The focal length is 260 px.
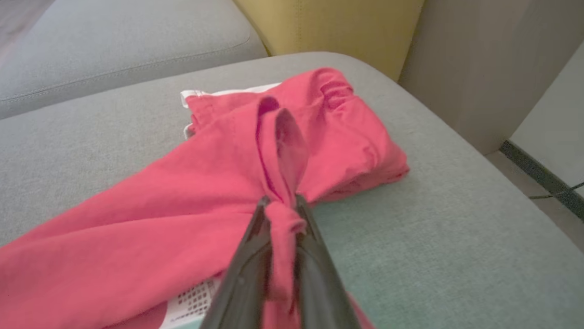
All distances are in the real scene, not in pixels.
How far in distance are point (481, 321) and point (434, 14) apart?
1.961ft

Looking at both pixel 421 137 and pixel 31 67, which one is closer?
pixel 421 137

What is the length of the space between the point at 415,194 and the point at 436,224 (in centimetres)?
2.9

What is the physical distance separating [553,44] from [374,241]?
62.3cm

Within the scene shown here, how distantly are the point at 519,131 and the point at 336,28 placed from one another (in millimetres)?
611

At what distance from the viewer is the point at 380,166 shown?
185 mm

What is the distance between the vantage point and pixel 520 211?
0.694 feet

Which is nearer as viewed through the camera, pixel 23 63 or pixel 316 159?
pixel 316 159

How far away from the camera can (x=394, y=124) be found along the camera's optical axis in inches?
11.65

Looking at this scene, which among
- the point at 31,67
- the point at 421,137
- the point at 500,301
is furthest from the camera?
the point at 31,67

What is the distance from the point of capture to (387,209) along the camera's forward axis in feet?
0.68

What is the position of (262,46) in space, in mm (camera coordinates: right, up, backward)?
(-64, 256, -569)

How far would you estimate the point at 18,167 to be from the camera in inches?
8.74

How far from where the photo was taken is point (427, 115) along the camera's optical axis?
0.32 metres

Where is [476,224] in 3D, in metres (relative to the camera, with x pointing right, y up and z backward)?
(0.144, -0.046, -0.200)

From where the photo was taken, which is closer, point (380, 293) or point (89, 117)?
point (380, 293)

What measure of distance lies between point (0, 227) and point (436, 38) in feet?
2.41

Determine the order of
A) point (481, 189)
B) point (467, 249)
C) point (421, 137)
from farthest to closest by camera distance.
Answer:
point (421, 137)
point (481, 189)
point (467, 249)

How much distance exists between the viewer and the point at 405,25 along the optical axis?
0.56 metres

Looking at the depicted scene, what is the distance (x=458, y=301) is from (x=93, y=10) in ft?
2.79

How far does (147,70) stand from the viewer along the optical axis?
1.548 feet

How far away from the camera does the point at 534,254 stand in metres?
0.18

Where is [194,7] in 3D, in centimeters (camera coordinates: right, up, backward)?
(-22.4, 36.1, -59.4)
